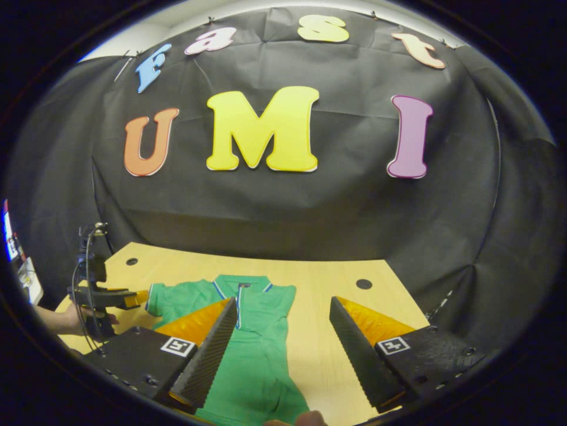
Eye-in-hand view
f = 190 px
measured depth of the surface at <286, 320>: 15 in
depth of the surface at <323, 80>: 18 in
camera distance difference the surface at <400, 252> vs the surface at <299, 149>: 4 in
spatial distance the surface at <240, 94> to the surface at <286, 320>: 29 in
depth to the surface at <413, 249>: 23 in
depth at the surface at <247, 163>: 21 in
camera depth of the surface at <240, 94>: 19 in
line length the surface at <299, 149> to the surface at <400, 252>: 22 in
